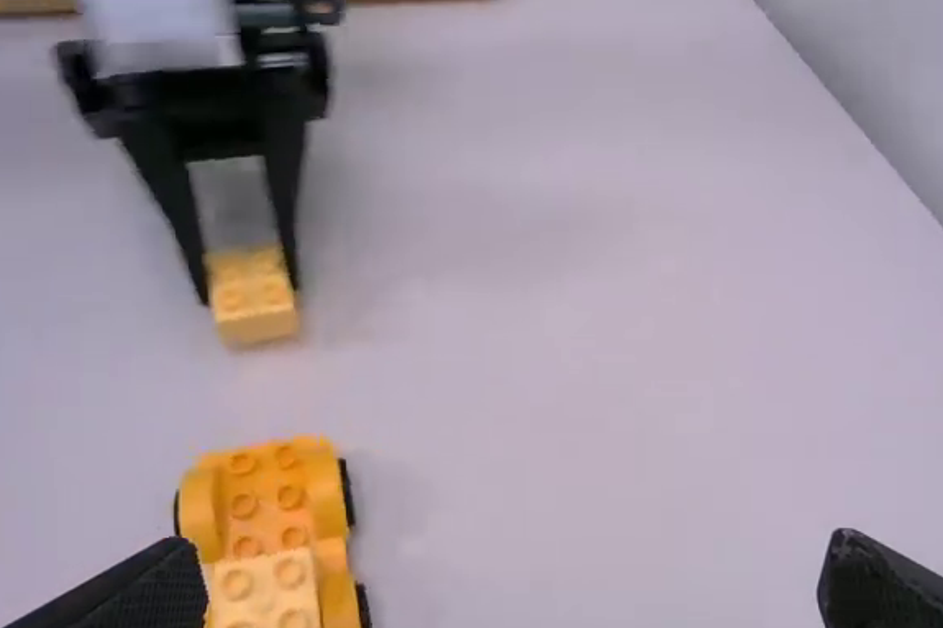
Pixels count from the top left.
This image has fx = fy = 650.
Would moving the gripper 14 cm in its pointing direction leave it still before the block at 250,287?
Answer: yes
Measure the gap from the fingertips to the car at 264,512. Give it in centimetres.
Answer: 16.6 cm from the fingertips.
The block at 250,287 is to the right of the end effector, true?
Answer: no
